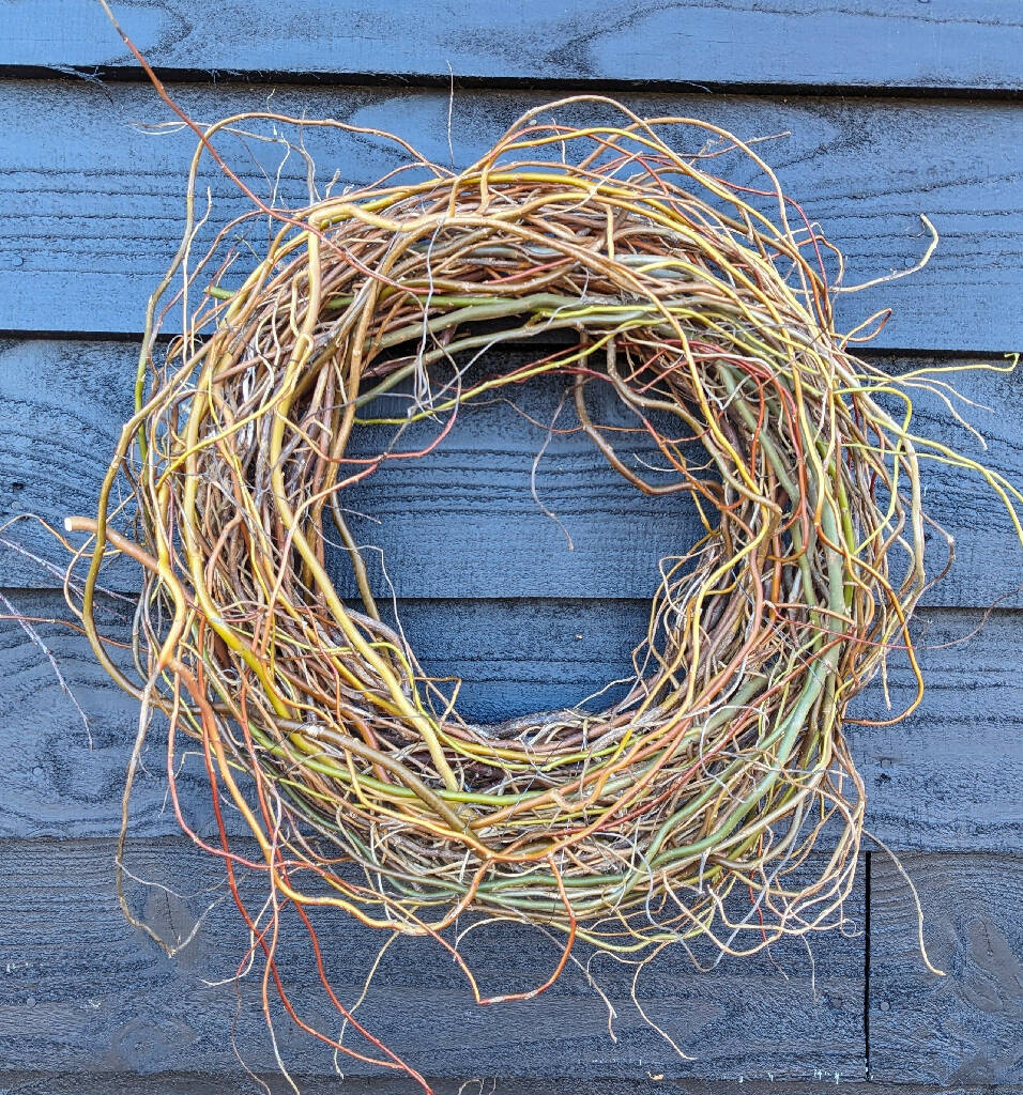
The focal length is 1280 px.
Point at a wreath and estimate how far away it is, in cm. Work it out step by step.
Pixel: (718, 608)
Endpoints: (456, 175), (594, 944)
Size in the image = √((594 − 456)² + (944 − 175)²) = 781 px
Actual size ≈ 45.0 cm
Distance from the camera = focal length × actual size / size in the image = 1280 × 45.0 / 781 = 73.8 cm
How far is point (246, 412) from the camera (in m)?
0.729
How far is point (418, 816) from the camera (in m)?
0.716
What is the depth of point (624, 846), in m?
0.756
